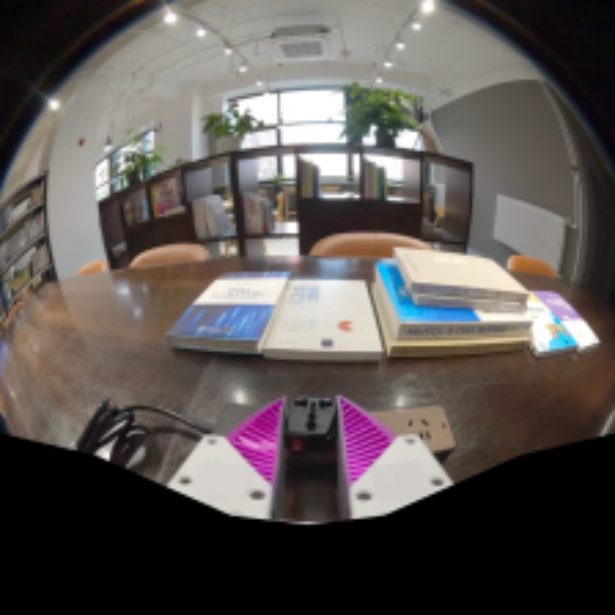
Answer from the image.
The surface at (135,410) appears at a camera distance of 223 mm.
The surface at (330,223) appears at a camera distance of 1385 mm.
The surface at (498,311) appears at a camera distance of 292 mm.
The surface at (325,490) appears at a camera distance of 159 mm.
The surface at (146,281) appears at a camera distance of 604 mm.
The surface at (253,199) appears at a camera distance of 1415 mm.
